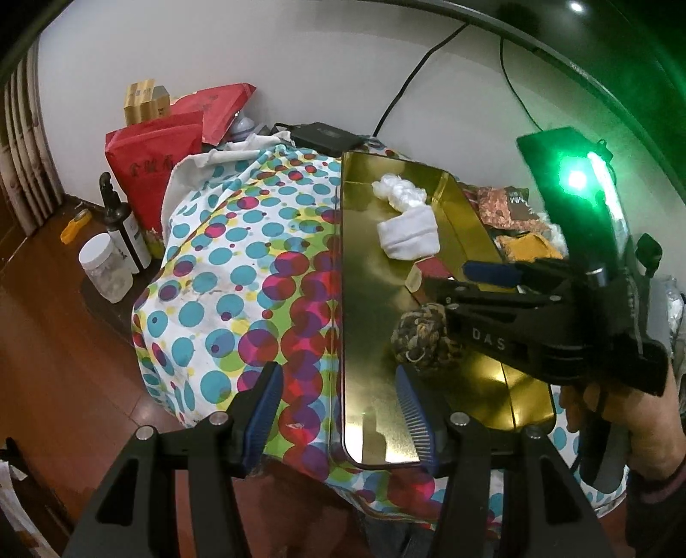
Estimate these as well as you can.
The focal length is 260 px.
the surface at (128, 332) rearward offset from the surface at (143, 129) (inches) = 3
farther object (the surface at (379, 96) | the surface at (156, 309)) = surface at (379, 96)
Euclidean the surface at (143, 129)–the surface at (156, 309) (inches) = 12
